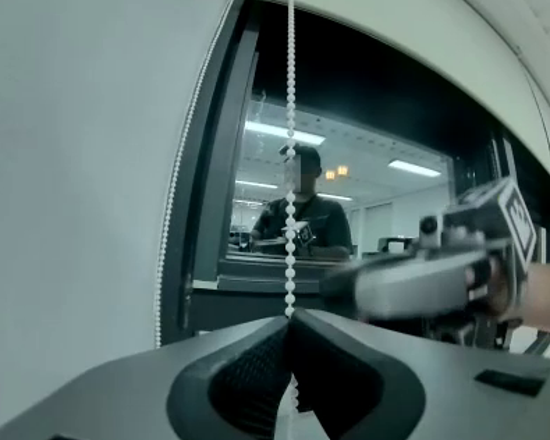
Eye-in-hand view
distance from camera to the spot at pixel (244, 351)? Tell me briefly.
=> It's 7.0 centimeters away.
distance from camera to the spot at pixel (344, 357)? Tell me briefly.
=> It's 6.6 centimeters away.
distance from camera to the spot at pixel (237, 145)? Tell me briefly.
=> It's 30.4 centimeters away.
distance from camera to the spot at pixel (237, 361)? Tell me briefly.
=> It's 6.5 centimeters away.
